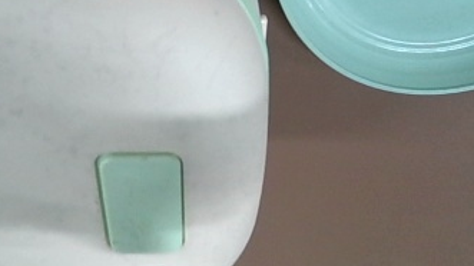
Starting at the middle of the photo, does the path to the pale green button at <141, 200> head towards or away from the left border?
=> towards
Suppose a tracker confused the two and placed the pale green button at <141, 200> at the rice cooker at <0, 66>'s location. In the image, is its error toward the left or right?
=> left
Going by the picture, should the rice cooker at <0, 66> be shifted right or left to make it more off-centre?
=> left
